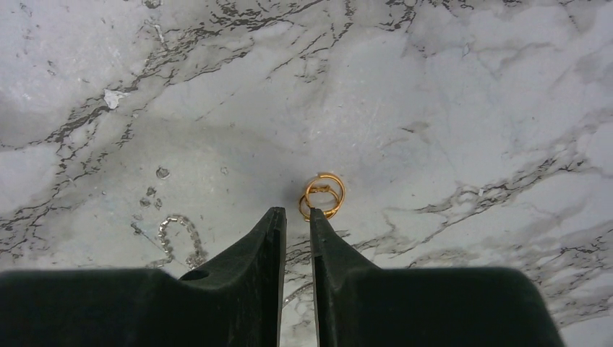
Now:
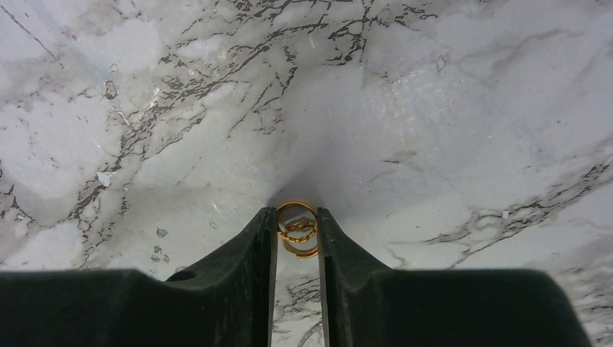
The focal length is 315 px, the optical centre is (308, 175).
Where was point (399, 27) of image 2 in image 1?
[444, 9]
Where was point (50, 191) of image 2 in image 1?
[32, 103]
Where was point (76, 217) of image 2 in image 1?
[59, 140]
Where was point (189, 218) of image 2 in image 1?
[200, 159]
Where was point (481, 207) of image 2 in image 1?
[465, 183]
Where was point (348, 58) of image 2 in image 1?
[397, 26]
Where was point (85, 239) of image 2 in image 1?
[61, 170]
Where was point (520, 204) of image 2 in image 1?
[493, 185]
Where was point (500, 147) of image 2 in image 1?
[491, 132]
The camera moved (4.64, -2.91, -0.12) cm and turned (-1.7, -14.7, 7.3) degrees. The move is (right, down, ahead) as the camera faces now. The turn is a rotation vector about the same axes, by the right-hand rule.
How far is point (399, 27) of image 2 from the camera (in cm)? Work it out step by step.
Match in image 1: (444, 9)
Lens distortion: small
With the camera's turn undone = (444, 9) rotated by (1.7, 14.7, -7.3) degrees = (529, -55)
Disparity in x = 529 - 399 = 130 px
Pixels from centre = 529 - 308 = 221 px
Depth = (focal length × move right - pixels from centre × move ahead) / disparity = (315 × 4.64 - 221 × (-0.12)) / 130 = (1461.6 - (-26.52)) / 130 = 1488.12 / 130 = 11.4 cm
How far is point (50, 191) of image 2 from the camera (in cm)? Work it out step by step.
Match in image 1: (32, 103)
Lens distortion: small
With the camera's turn undone = (32, 103) rotated by (1.7, 14.7, -7.3) degrees = (144, 131)
Disparity in x = 144 - 50 = 94 px
Pixels from centre = 144 - 308 = -164 px
Depth = (focal length × move right - pixels from centre × move ahead) / disparity = (315 × 4.64 - (-164) × (-0.12)) / 94 = (1461.6 - 19.68) / 94 = 1441.92 / 94 = 15.3 cm
